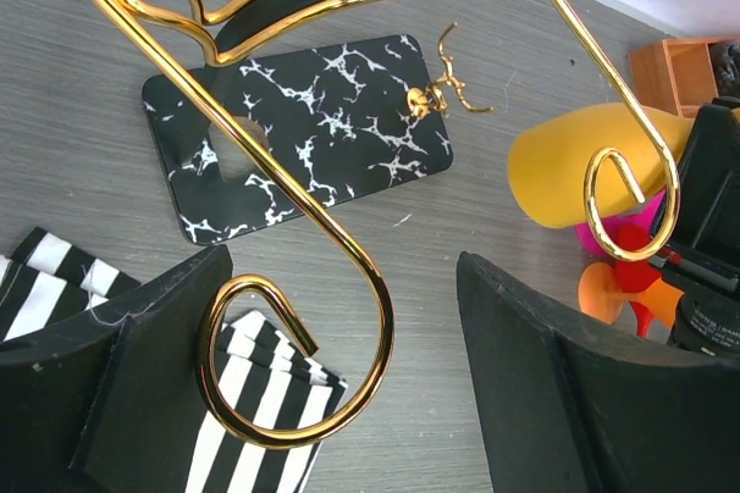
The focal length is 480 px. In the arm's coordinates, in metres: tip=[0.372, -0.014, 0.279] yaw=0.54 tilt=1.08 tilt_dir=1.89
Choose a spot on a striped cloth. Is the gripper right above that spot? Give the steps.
Striped cloth: pixel (49, 280)
Spot straight below the gripper: (219, 267)
Offset right in the picture ≈ -0.118 m
Offset up in the picture ≈ -0.012 m
Picture right, in the arm's axes = (cos(yaw), sin(yaw)) = (cos(0.54), sin(0.54)) = (0.858, 0.514)
Picture up, in the arm's axes = (-sin(yaw), cos(yaw)) = (-0.514, 0.858)
Move = offset right × picture right + offset up × picture up = -0.118 × (0.858, 0.514) + (-0.012) × (-0.514, 0.858) = (-0.095, -0.071) m
New position = tip + move = (0.372, -0.014) + (-0.095, -0.071) = (0.277, -0.085) m
Distance to move = √((-0.095)² + (-0.071)²) = 0.119 m
Lined up (within 0.02 m)? 0.119 ≥ 0.02, so no
